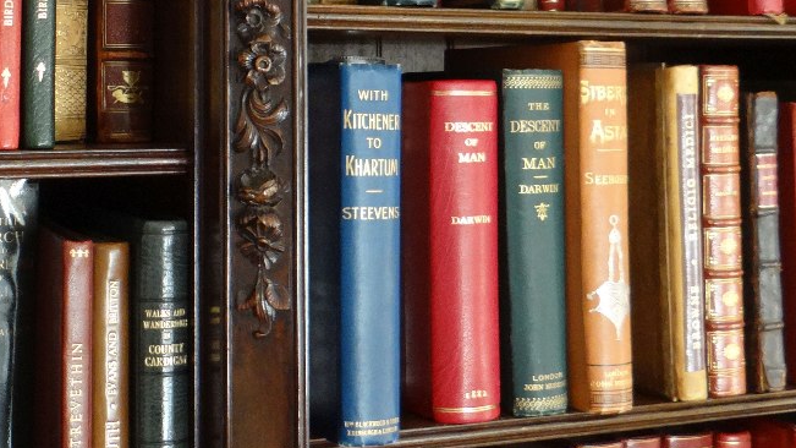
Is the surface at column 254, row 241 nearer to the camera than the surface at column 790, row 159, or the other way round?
surface at column 254, row 241
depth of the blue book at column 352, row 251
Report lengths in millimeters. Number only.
906
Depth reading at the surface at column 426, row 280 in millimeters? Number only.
942
